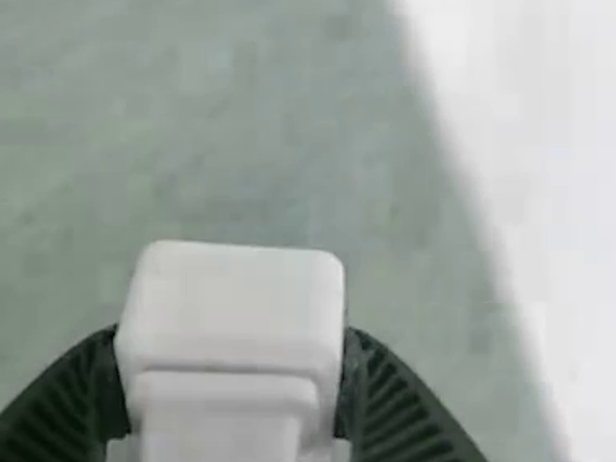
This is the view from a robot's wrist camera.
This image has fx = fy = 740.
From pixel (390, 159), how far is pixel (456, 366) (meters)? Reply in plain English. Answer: Around 0.112m.
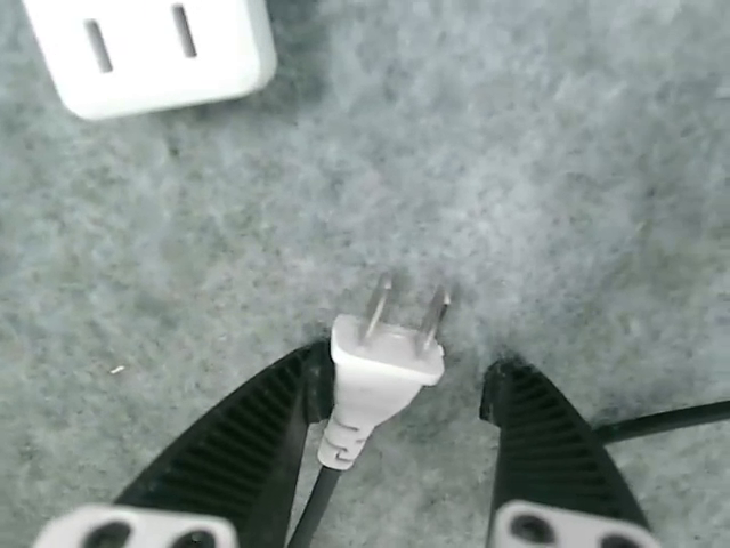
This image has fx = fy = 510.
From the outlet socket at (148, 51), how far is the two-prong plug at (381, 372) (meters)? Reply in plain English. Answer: Around 0.069m.
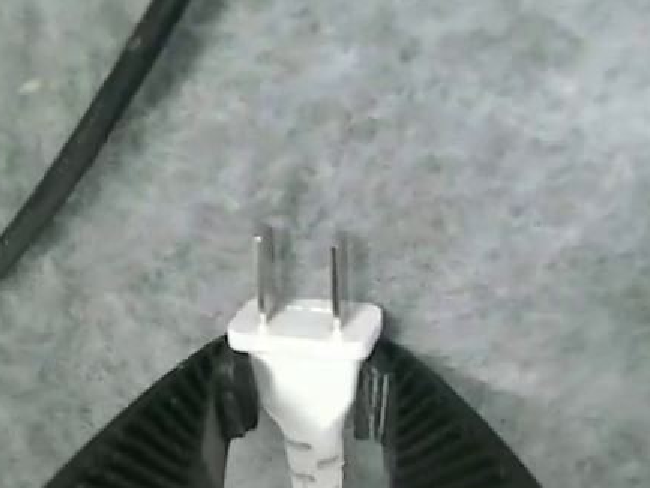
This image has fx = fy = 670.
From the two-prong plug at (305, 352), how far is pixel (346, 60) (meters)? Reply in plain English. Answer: Around 0.046m.
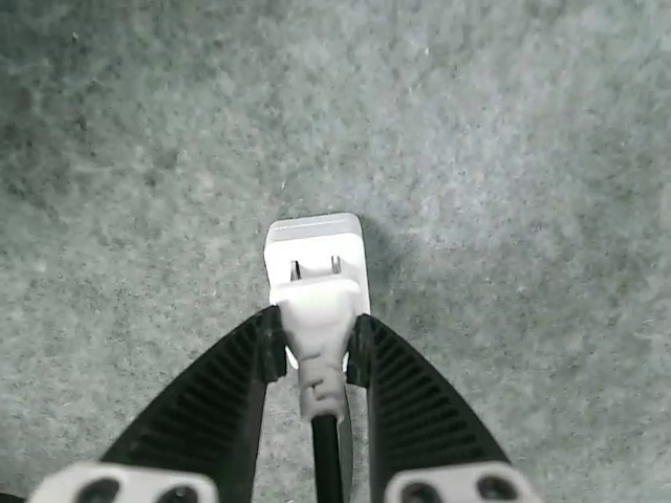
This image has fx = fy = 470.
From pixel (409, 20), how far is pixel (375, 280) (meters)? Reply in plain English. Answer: Around 0.080m.
